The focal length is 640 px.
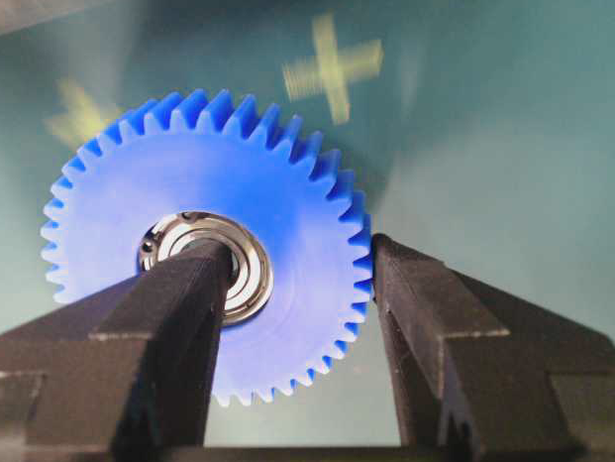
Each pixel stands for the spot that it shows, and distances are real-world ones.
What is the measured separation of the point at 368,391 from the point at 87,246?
0.439 feet

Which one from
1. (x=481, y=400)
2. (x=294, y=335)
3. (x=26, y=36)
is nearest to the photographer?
(x=481, y=400)

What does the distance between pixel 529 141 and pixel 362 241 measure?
0.081m

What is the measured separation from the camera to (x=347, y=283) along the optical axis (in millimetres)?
154

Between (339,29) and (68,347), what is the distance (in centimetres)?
13.3

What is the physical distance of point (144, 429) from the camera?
8.5cm

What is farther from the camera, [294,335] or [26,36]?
[26,36]

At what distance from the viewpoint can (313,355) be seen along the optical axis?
0.537 ft

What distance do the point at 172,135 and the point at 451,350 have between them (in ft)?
0.270

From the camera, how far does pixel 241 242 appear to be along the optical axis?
15.7 centimetres

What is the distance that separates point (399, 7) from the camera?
185mm

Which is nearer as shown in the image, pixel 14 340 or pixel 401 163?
pixel 14 340

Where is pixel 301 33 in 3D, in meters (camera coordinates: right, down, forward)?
(-0.002, -0.058, 0.190)

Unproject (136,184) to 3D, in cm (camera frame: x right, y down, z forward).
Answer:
(-4.0, -1.1, 14.8)

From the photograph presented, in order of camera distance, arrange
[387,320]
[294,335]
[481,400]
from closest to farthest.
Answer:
[481,400]
[387,320]
[294,335]

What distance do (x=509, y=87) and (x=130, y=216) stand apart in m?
0.118

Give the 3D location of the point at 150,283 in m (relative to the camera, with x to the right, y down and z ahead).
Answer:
(-0.028, 0.009, 0.116)

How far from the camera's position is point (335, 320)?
0.159 meters

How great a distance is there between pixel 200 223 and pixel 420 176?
0.083m

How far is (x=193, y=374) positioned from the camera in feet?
0.405

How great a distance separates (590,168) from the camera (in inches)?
8.04

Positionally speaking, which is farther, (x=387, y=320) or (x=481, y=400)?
(x=387, y=320)

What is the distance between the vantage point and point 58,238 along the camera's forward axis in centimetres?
15.6
